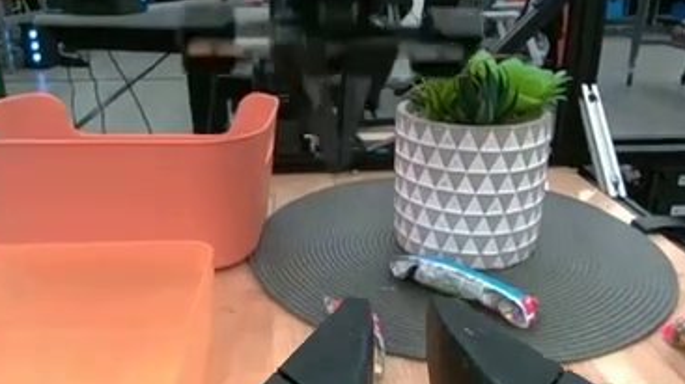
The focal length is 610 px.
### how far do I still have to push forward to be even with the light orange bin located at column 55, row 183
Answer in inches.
Approximately 13.7in.

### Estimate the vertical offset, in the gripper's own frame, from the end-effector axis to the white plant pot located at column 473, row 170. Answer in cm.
The up/down move of the end effector in its own frame that lines it up with the white plant pot located at column 473, row 170 is 8.3cm down.

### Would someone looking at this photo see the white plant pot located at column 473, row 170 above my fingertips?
Yes.

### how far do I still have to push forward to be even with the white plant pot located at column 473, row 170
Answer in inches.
Approximately 14.6in.

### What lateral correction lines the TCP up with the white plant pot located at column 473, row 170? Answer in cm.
My estimate is 9.6cm right.

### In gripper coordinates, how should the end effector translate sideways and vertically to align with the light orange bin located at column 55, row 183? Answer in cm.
To line the gripper up with the light orange bin located at column 55, row 183 in its own frame, it should move 23.2cm left and 8.7cm down.

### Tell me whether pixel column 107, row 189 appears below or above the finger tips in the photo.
In the photo, pixel column 107, row 189 is above the finger tips.

